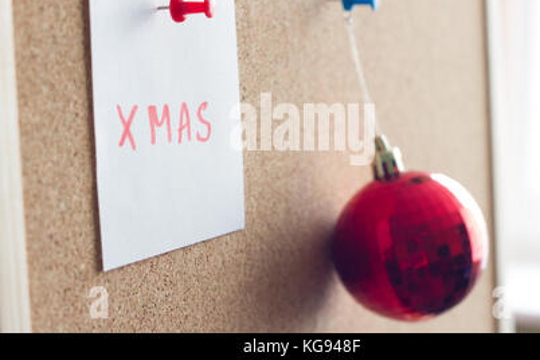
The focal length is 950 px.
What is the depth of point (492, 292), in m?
0.53
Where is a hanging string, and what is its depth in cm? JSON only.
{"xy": [359, 65], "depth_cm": 40.8}
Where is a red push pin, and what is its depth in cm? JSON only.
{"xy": [190, 7], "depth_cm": 31.0}
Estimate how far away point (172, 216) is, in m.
0.32
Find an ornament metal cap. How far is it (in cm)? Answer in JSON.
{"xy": [386, 160], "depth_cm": 38.2}
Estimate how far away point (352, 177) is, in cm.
40.7
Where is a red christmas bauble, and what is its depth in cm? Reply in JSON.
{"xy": [410, 245], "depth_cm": 35.3}
